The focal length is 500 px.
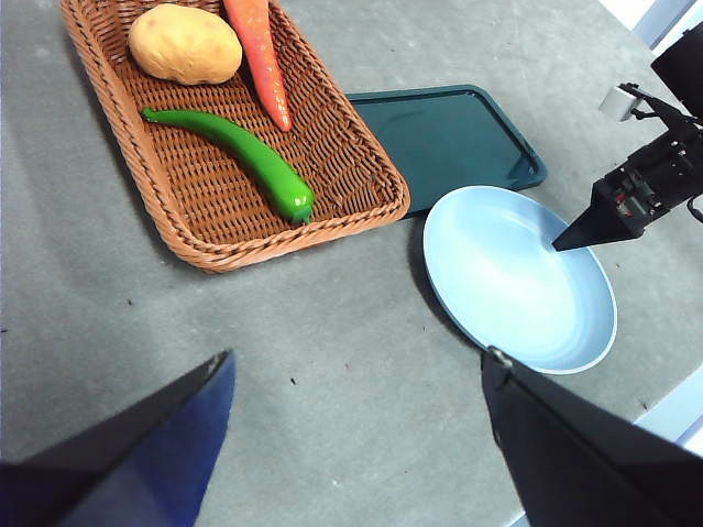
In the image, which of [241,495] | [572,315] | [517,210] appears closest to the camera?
[241,495]

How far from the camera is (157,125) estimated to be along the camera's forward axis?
41.9 cm

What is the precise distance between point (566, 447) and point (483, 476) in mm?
296

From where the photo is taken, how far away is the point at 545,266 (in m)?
0.49

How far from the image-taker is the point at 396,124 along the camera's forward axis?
53.7 centimetres

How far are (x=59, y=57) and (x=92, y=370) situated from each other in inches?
11.48

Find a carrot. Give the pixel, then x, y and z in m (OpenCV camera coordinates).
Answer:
(261,55), at (-0.080, -0.185, 0.446)

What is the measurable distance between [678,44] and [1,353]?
49.5cm

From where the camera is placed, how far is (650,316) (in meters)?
0.51

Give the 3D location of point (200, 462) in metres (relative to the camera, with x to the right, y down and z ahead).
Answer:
(-0.032, 0.043, 0.108)

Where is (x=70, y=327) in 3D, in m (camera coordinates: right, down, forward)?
(-0.177, 0.040, 0.321)

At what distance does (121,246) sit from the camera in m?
0.36

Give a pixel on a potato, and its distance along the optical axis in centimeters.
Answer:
[185, 44], 41.3 centimeters

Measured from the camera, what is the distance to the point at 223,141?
409 mm

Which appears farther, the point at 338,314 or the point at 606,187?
the point at 606,187

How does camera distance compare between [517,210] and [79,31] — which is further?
[517,210]

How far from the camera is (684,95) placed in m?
0.36

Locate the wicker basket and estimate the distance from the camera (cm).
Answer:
[363, 176], 41.9 cm

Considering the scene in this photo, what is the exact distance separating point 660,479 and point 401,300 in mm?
348

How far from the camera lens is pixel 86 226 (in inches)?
14.27
